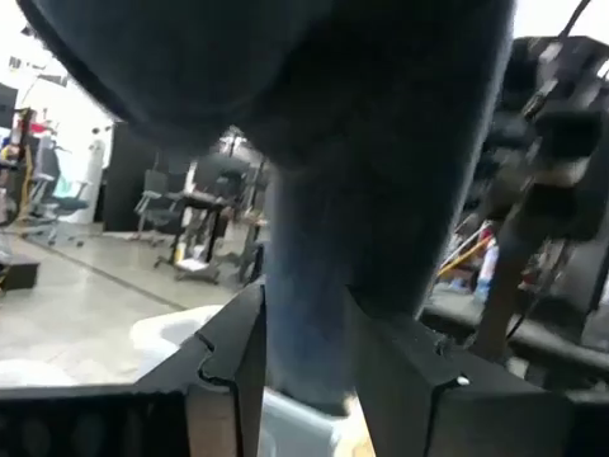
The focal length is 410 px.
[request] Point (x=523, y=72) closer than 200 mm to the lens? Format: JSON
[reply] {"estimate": false}
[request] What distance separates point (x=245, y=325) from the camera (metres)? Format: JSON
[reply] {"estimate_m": 0.079}
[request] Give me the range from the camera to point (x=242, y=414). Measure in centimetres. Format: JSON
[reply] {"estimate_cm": 6.7}
